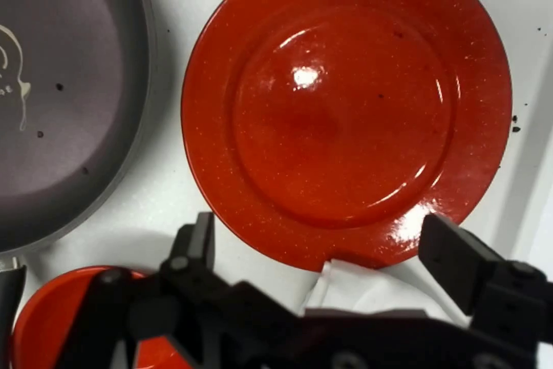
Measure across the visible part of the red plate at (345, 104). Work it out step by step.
Actual size ≈ 25.2 cm
Edges: (183, 135), (507, 135)
Size in pixels = 507 - 183 = 324 px
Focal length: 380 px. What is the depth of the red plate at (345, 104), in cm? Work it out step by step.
Depth = focal length · actual size / size in pixels = 380 · 25.2 / 324 = 29.6 cm
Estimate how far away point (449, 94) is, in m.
0.300
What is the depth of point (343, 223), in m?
0.320
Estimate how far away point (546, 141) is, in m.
0.295
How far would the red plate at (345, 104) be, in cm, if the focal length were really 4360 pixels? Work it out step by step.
Depth = focal length · actual size / size in pixels = 4360 · 25.2 / 324 = 339.1 cm
